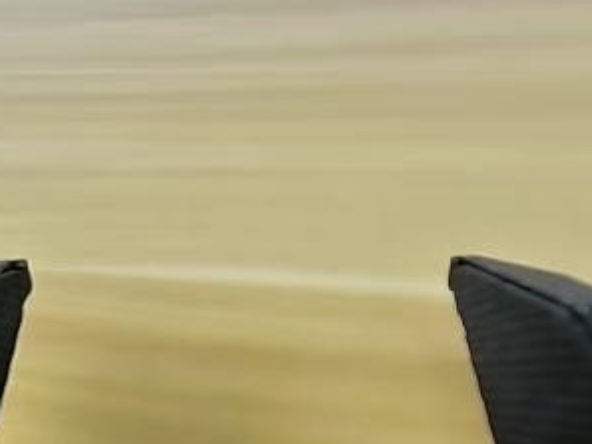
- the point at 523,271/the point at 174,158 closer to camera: the point at 523,271
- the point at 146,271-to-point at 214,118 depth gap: 6.3 cm
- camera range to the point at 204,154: 19.3 cm
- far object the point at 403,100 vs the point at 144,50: the point at 144,50
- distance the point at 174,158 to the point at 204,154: 1.0 cm
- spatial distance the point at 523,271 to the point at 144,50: 21.2 cm
